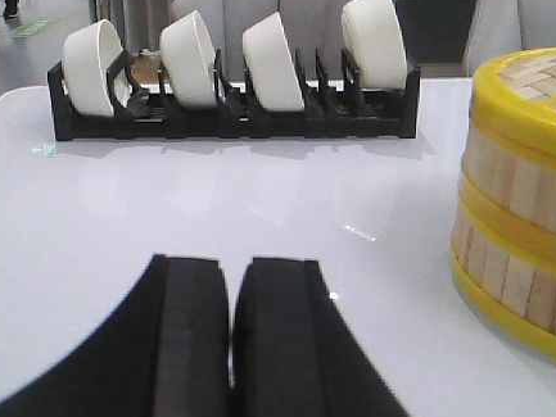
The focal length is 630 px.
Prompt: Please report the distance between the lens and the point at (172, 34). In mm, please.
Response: 686 mm

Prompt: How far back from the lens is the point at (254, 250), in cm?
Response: 49.4 cm

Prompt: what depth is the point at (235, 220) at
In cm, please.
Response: 53.8 cm

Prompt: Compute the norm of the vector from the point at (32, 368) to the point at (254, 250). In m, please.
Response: 0.187 m

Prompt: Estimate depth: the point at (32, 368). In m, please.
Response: 0.371 m

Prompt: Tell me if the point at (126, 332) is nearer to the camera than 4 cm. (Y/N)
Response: N

